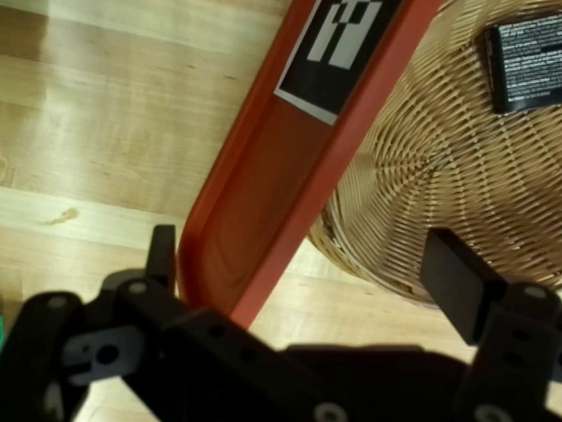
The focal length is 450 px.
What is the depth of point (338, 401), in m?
0.071
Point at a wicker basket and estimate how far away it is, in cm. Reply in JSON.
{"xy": [461, 168], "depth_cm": 26.8}
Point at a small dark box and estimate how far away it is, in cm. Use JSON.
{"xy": [537, 47], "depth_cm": 23.6}
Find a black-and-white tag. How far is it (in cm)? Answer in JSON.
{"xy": [359, 1], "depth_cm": 19.7}
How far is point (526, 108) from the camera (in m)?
0.243
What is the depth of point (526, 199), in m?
0.271
